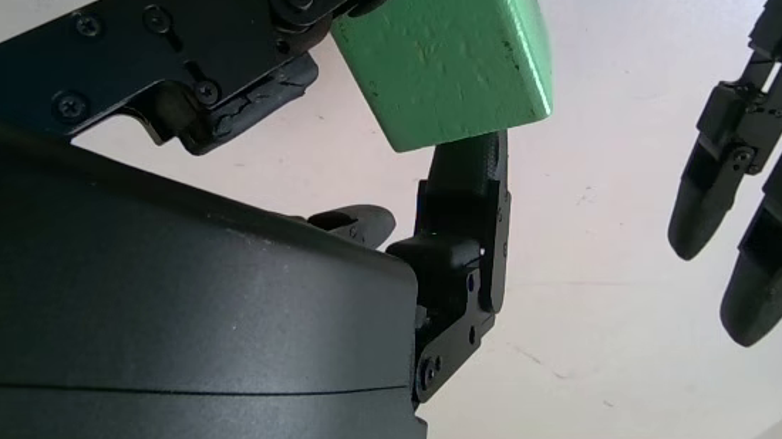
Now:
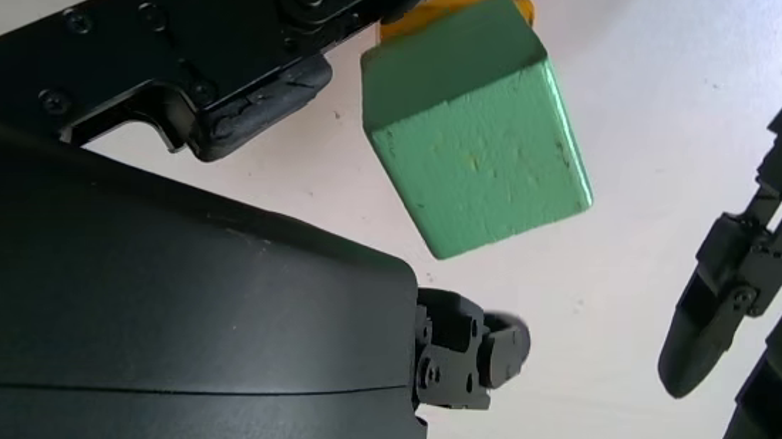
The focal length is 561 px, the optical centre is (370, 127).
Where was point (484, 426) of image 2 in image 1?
[509, 316]
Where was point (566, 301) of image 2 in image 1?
[574, 190]
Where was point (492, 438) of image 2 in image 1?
[518, 326]
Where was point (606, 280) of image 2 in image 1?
[610, 165]
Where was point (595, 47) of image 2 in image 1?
out of view
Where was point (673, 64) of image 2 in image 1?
out of view
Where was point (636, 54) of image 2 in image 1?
out of view
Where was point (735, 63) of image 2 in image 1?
out of view
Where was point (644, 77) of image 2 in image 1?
out of view
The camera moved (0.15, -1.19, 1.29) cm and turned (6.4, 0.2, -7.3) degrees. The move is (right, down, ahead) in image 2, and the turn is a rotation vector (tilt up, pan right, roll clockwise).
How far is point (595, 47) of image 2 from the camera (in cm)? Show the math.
Same point in image 1: out of view, so can't triangulate
Estimated depth ≈ 28.0 cm
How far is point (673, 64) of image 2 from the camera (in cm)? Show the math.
Same point in image 1: out of view, so can't triangulate
Estimated depth ≈ 28.4 cm
